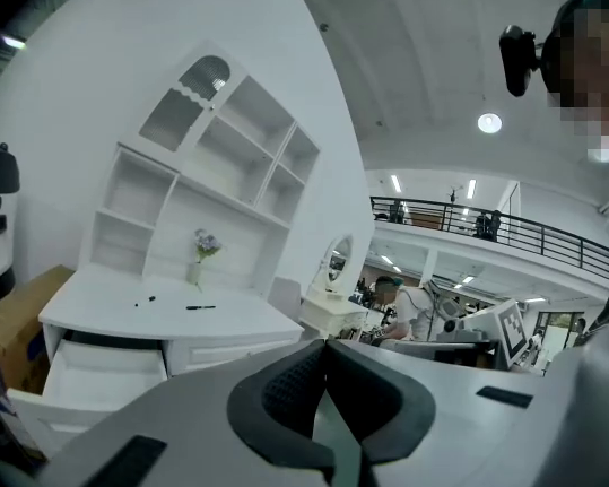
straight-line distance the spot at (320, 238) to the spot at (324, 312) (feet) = 2.5
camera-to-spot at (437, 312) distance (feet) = 3.2
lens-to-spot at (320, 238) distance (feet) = 6.1
